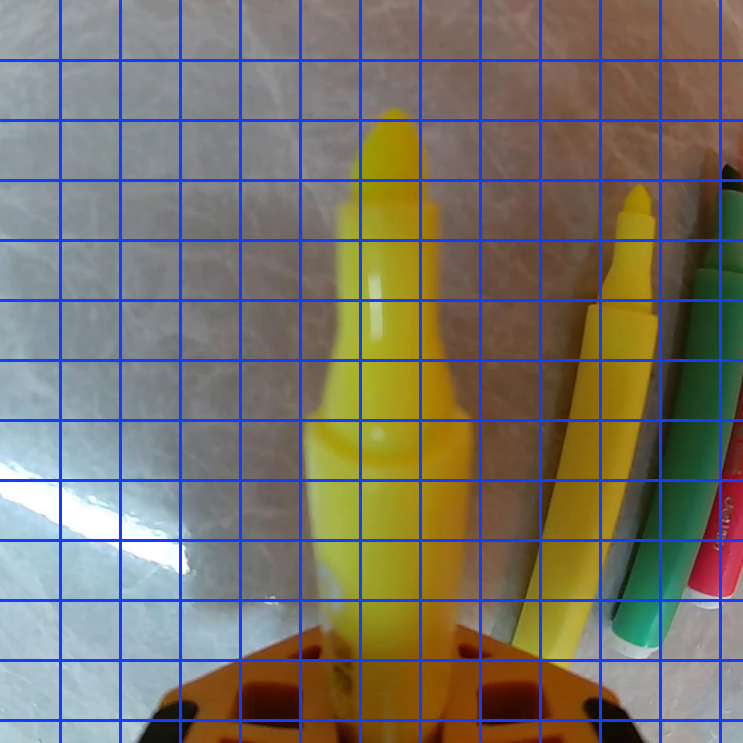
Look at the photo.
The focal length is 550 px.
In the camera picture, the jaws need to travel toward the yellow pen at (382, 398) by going up.
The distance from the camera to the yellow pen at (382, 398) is 50 mm.
